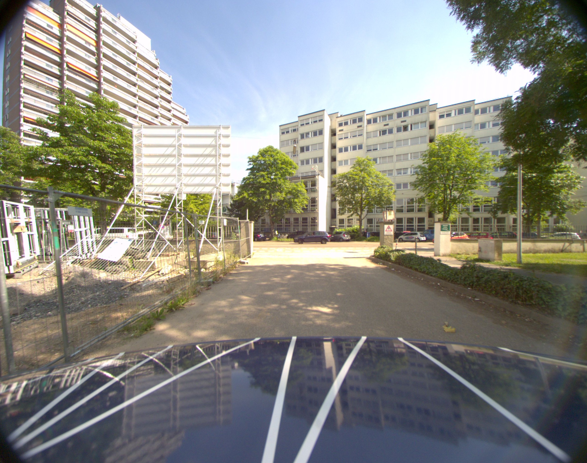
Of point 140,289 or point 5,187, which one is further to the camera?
point 5,187

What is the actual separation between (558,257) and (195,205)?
35.8 meters

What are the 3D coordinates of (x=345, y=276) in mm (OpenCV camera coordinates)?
(1781, 1495, 7292)

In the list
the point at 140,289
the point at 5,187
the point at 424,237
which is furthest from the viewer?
the point at 424,237

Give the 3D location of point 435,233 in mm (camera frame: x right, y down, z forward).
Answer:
(7666, -15, 11222)

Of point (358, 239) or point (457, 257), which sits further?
point (358, 239)

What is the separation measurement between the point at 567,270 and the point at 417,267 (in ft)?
18.1

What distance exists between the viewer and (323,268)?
28.9ft

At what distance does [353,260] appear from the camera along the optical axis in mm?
11205

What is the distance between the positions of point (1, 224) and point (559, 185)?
94.4 feet

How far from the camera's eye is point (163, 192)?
10.5 metres

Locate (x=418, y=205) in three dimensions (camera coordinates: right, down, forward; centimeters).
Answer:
(2552, -579, 4240)

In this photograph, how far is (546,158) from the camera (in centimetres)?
543

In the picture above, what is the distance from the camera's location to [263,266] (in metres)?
9.32

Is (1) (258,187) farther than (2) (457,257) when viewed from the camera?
Yes

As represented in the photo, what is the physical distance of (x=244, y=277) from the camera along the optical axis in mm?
7157

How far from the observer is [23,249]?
7438 millimetres

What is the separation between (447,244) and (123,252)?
15.0m

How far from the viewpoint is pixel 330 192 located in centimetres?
4453

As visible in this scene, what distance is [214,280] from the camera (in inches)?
258

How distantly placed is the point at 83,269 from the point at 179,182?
5.22 metres

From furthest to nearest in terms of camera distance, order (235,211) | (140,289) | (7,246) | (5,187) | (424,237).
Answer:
(235,211), (424,237), (5,187), (7,246), (140,289)

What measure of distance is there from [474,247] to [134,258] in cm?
1613
